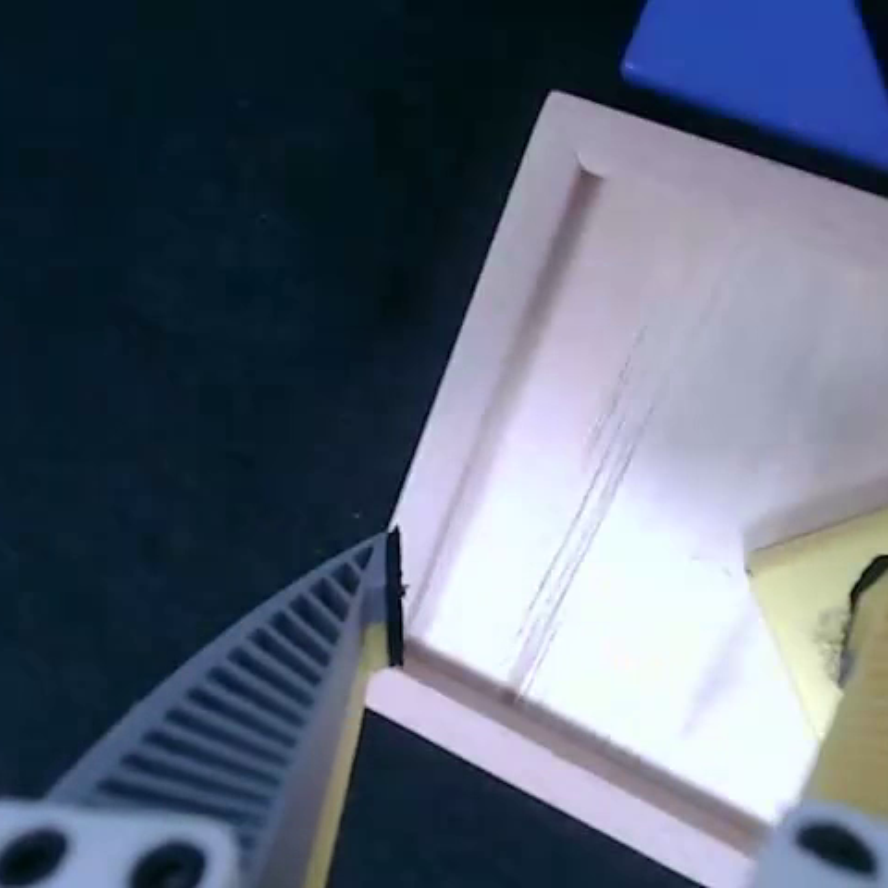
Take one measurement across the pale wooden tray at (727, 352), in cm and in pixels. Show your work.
Physical size ≈ 12.0 cm
Opposite edges: (598, 828), (832, 183)
Apparent size = √((832 - 598)² + (828 - 183)²) = 686 px
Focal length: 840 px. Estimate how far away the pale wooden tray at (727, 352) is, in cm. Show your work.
Depth = focal length × physical size / apparent size = 840 × 12.0 / 686 = 14.7 cm
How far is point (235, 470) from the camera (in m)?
0.176
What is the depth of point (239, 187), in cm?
16.6
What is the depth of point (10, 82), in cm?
17.8
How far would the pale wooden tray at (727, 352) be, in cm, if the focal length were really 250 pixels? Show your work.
Depth = focal length × physical size / apparent size = 250 × 12.0 / 686 = 4.4 cm
